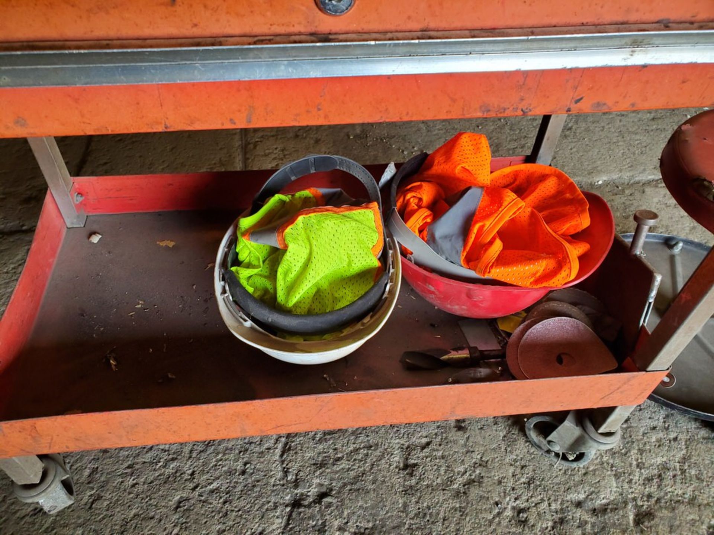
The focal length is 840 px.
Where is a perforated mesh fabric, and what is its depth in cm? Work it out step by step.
Location: (502, 213)
Endpoints: (420, 169), (581, 254)
Apparent span = √((581 − 420)² + (254 − 169)²) = 182 px
True span ≈ 22.6 cm
Distance = focal length × true span / apparent span = 840 × 22.6 / 182 = 104.3 cm
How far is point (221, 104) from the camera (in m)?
0.768
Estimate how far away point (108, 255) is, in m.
1.151
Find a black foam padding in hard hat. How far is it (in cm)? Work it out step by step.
Location: (305, 319)
Endpoints: (231, 297), (370, 310)
Apparent span = √((370 − 231)² + (310 − 297)²) = 140 px
True span ≈ 16.2 cm
Distance = focal length × true span / apparent span = 840 × 16.2 / 140 = 97.2 cm
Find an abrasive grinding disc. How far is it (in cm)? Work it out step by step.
Location: (563, 350)
Endpoints: (517, 347), (612, 354)
Apparent span = √((612 − 517)² + (354 − 347)²) = 95 px
True span ≈ 11.9 cm
Distance = focal length × true span / apparent span = 840 × 11.9 / 95 = 105.2 cm
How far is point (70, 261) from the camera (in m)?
1.140
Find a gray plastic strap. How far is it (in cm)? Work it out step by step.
Location: (316, 168)
Endpoints: (263, 185), (369, 172)
Apparent span = √((369 − 263)² + (185 − 172)²) = 107 px
True span ≈ 13.2 cm
Distance = focal length × true span / apparent span = 840 × 13.2 / 107 = 103.6 cm
